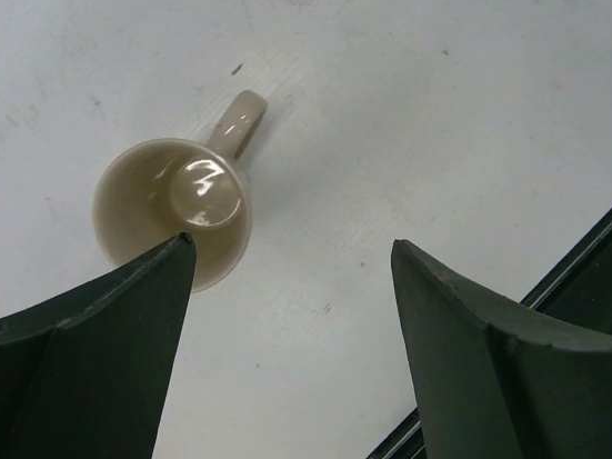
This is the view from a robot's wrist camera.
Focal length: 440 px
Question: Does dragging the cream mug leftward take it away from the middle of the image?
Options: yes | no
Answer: yes

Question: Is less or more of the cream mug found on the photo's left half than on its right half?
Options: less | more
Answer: more

